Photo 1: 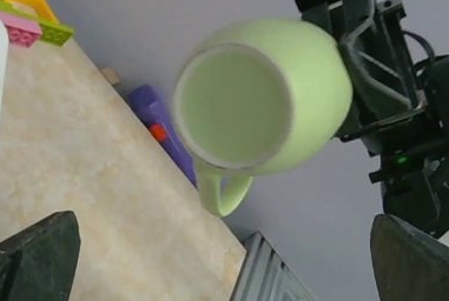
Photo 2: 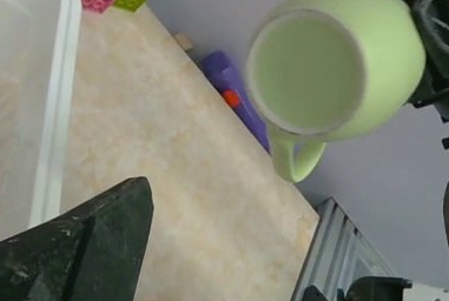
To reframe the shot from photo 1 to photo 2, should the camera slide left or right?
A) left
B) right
A

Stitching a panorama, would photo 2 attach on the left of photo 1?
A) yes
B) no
A

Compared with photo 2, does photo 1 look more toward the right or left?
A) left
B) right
B

